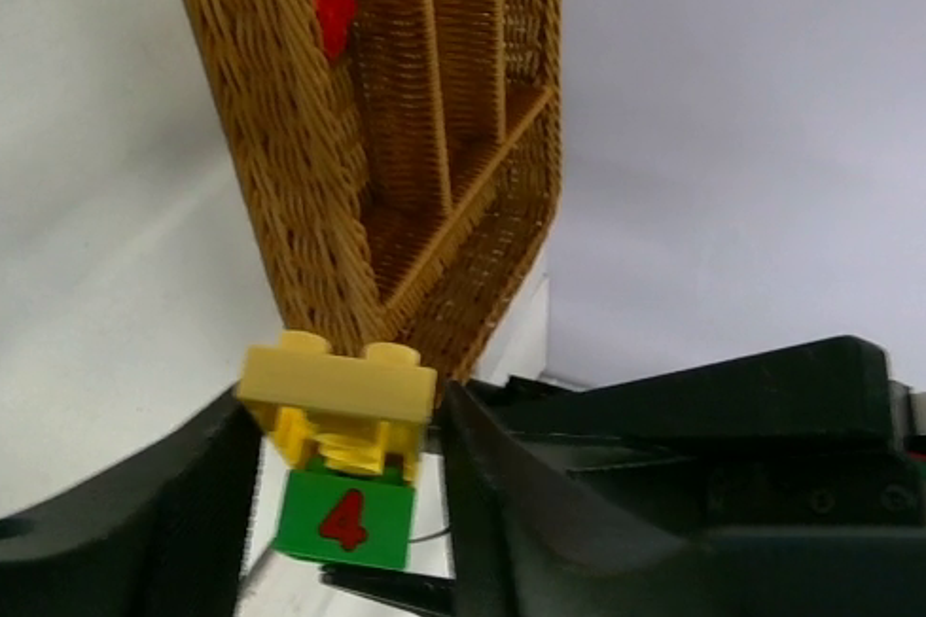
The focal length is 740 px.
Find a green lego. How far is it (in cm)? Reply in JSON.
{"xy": [336, 517], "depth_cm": 17.1}
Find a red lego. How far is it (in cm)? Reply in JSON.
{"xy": [332, 0], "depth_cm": 33.2}
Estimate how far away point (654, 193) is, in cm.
70.8
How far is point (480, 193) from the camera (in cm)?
59.4
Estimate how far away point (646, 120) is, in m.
0.663
